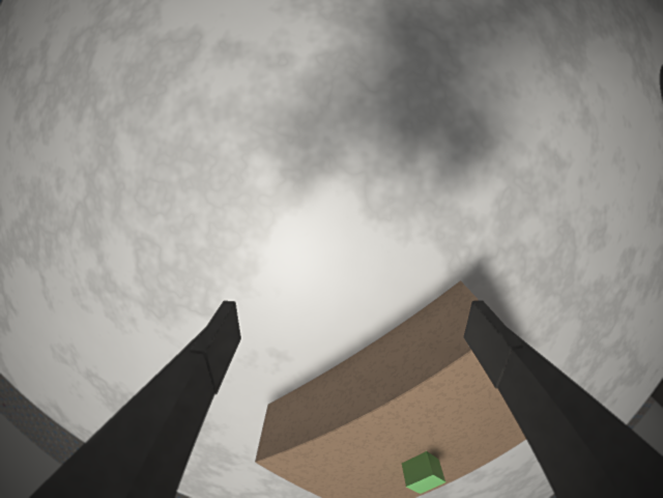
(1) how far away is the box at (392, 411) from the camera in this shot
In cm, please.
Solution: 17.9 centimeters
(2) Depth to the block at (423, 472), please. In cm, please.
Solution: 18.0 centimeters
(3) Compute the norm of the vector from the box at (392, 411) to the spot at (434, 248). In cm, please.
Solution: 12.4 centimeters
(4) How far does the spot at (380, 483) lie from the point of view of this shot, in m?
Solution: 0.213 meters
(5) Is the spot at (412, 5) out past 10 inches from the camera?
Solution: no
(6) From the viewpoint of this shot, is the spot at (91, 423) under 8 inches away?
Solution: no
